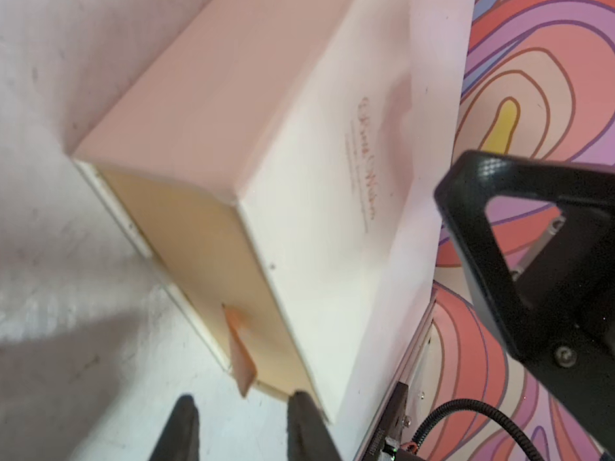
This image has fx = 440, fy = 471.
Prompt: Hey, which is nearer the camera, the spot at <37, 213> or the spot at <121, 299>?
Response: The spot at <37, 213>.

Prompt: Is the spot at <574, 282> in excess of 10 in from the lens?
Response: Nope.

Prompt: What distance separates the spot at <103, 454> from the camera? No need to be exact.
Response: 4 in.

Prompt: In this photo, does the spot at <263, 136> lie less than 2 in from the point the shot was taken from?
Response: Nope.

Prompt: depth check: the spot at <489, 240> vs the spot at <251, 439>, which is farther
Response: The spot at <251, 439>.

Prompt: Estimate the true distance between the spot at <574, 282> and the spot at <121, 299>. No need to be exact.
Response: 6 in.

